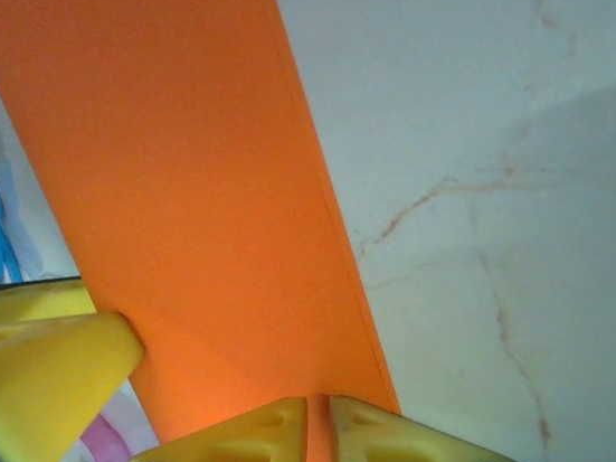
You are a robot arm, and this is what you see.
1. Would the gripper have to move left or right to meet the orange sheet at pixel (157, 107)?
left
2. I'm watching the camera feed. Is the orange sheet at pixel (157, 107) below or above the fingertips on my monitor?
above
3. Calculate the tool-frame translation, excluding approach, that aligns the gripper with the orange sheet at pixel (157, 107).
33 millimetres left, 60 millimetres up
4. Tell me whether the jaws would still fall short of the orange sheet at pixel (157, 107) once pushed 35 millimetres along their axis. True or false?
false
